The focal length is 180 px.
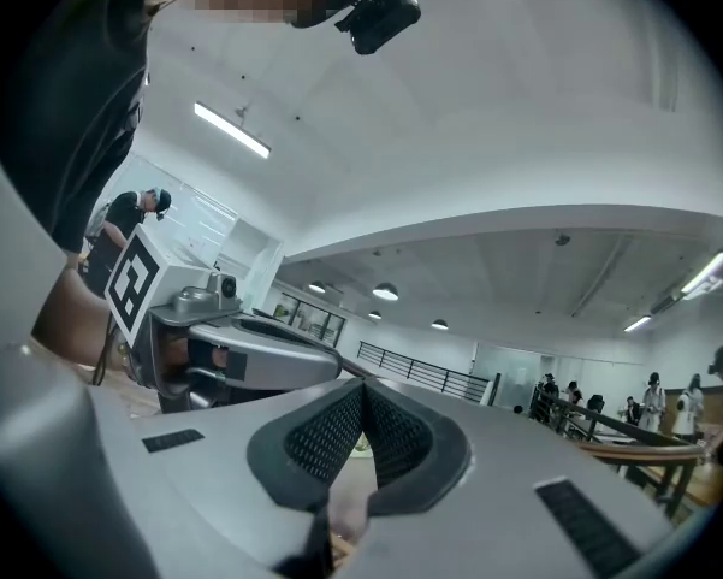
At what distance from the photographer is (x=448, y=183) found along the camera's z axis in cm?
126.2

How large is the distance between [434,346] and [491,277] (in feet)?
10.741

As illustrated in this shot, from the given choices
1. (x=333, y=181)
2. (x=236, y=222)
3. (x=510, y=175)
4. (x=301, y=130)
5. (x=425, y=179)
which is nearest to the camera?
(x=510, y=175)

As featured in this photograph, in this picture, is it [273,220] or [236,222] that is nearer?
[236,222]

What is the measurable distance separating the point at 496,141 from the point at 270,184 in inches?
139.10

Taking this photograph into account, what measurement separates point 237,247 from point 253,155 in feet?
5.565

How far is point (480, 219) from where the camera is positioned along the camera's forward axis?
1.011 metres

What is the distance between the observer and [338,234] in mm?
2166

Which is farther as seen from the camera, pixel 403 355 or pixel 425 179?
pixel 403 355

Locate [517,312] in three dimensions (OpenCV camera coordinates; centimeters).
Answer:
(435.9, 64.7, 410.9)

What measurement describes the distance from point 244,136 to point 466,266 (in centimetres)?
440.2

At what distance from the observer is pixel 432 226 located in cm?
127.6

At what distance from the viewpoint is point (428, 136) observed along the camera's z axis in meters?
1.691

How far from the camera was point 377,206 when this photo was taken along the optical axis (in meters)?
1.834

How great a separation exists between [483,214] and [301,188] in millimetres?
3491

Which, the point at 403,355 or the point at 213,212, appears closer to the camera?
the point at 213,212

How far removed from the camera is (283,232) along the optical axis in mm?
3243

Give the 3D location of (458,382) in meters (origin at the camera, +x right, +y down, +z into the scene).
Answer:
(3.047, 2.916, 4.927)

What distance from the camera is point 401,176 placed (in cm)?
176.6

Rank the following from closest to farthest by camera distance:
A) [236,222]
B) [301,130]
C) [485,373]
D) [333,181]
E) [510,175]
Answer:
[510,175] < [301,130] < [236,222] < [333,181] < [485,373]

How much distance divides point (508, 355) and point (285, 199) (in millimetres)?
7439

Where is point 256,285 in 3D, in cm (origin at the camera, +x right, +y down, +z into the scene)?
(-197.4, -6.6, 315.2)

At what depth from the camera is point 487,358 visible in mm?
5014
